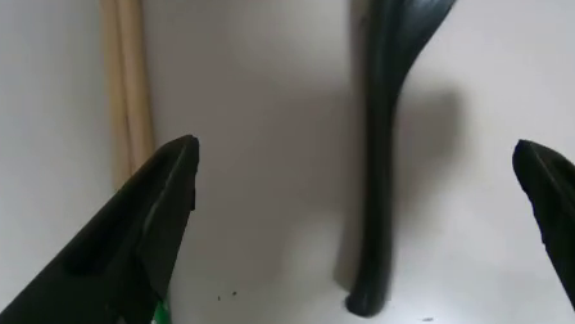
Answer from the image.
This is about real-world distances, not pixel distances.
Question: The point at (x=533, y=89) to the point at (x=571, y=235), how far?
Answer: 4.0 in.

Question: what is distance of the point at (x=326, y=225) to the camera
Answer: 7.0 in.

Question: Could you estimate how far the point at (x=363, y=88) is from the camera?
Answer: 6.8 in.

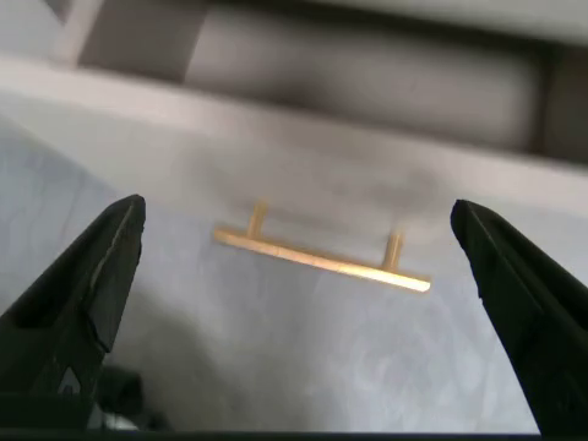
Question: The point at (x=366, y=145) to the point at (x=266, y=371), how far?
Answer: 22.7 in.

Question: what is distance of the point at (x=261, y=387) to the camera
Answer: 26.7 in.

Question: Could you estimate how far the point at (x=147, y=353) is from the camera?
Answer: 27.6 in.

